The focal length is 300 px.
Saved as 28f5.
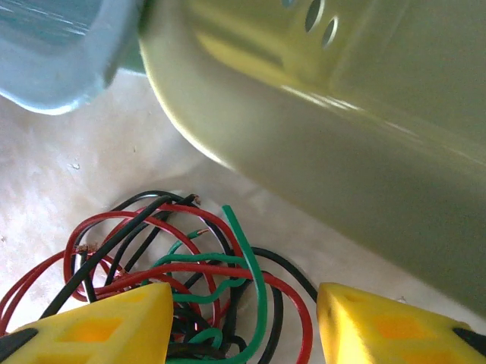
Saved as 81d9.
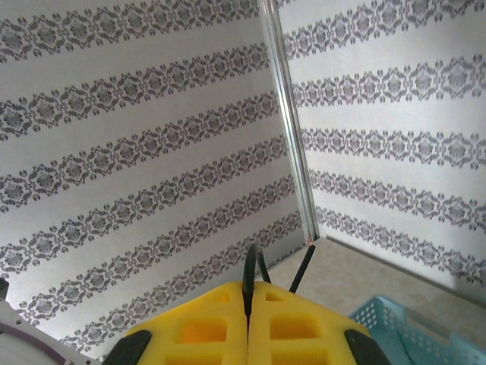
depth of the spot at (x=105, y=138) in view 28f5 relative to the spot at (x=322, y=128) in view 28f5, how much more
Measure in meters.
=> 0.048
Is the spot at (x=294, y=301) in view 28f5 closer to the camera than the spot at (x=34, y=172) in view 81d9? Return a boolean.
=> true
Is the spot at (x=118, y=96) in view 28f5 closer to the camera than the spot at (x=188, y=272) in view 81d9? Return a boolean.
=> true
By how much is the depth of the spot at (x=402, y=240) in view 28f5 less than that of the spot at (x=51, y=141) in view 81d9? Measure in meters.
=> 0.517
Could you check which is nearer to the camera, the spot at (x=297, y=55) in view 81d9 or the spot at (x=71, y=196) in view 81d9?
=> spot at (x=71, y=196) in view 81d9
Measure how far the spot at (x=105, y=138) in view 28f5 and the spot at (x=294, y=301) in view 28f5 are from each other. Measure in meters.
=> 0.125
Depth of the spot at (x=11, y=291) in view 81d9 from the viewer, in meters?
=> 0.634
